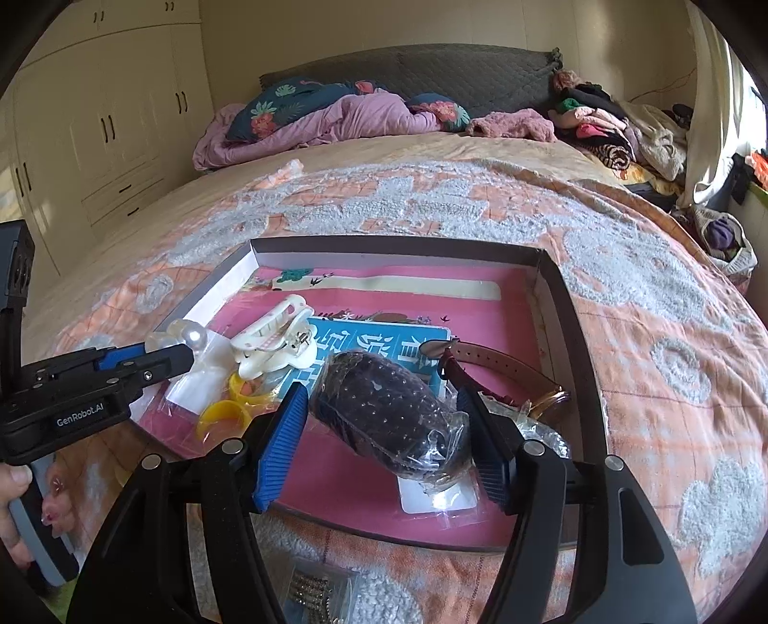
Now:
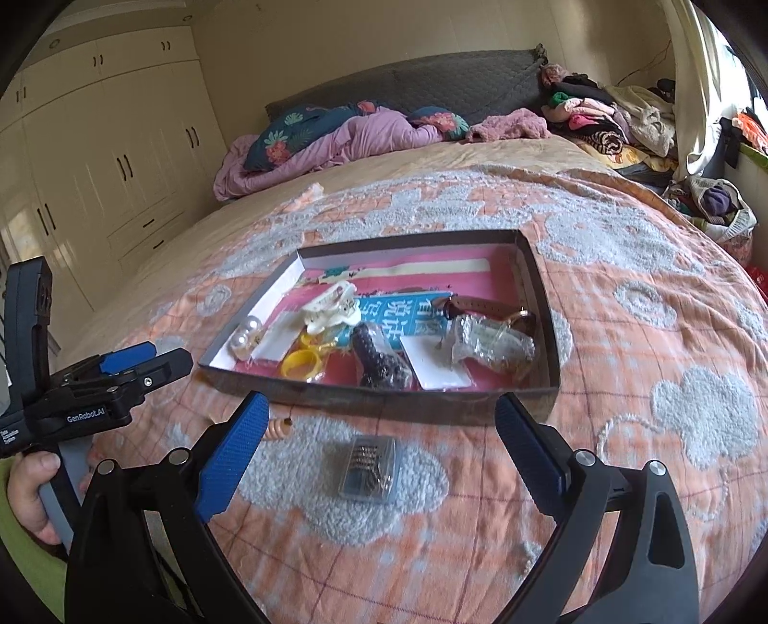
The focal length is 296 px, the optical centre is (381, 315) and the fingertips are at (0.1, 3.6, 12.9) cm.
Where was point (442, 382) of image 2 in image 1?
[433, 500]
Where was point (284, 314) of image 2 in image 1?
[217, 338]
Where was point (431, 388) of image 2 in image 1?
[417, 510]
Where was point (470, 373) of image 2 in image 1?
[472, 486]
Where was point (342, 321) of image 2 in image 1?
[289, 364]
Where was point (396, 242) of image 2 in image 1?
[378, 243]
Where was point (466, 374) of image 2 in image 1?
[466, 488]
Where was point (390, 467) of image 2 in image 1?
[344, 607]
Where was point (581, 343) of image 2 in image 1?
[617, 432]
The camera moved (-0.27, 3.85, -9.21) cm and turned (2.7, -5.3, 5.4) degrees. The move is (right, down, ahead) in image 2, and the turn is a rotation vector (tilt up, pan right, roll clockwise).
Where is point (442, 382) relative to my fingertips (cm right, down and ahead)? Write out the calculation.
Match in image 1: (433, 500)
Lens distortion: too large to triangulate
Depth ≈ 19.5 cm
Right of the camera ≈ 4.1 cm
Down from the camera ≈ 4.6 cm
Offset = (right, down, depth) - fingertips = (4.1, 4.6, 19.5) - (0.1, 3.6, 12.9) = (4.0, 1.0, 6.6) cm
Would the fingertips close on that exact spot? no
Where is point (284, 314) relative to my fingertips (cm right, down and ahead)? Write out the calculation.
Match in image 1: (217, 338)
Lens distortion: large, but it has little effect on this depth
Corrected for the turn = (217, 338) rotated by (-2.7, 5.3, -5.4) degrees = (254, 364)
Parallax in y = 364 - 314 = 50 px
Pixels from centre = 364 - 315 = 49 px
Depth = (focal length * move down - pixels from centre * move ahead) / parallax = (296 * 3.85 - 49 * (-9.21)) / 50 = (1139.6 - (-451.29)) / 50 = 1590.89 / 50 = 31.8 cm
Right of the camera ≈ -10.8 cm
Down from the camera ≈ -0.1 cm
Offset = (right, down, depth) - fingertips = (-10.8, -0.1, 31.8) - (0.1, 3.6, 12.9) = (-10.9, -3.7, 18.9) cm
Would the fingertips close on that exact spot? no
